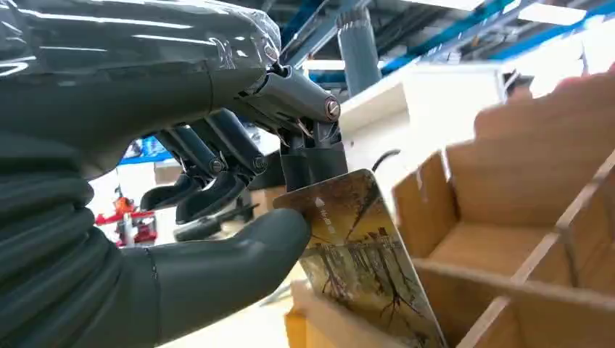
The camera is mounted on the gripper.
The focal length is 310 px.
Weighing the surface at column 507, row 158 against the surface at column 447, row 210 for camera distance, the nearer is the surface at column 507, row 158.
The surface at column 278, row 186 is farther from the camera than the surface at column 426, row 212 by 31.0 in.
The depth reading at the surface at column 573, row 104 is 6.1 in.
